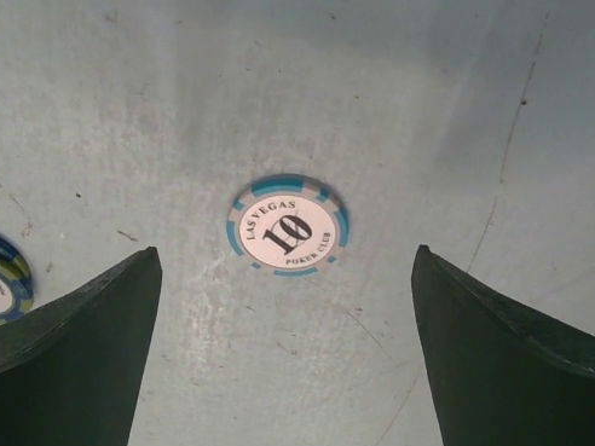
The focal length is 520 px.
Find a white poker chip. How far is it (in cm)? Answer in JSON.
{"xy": [287, 226], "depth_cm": 17.4}
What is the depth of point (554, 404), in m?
0.071
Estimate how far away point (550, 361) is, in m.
0.074
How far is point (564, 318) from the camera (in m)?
0.195
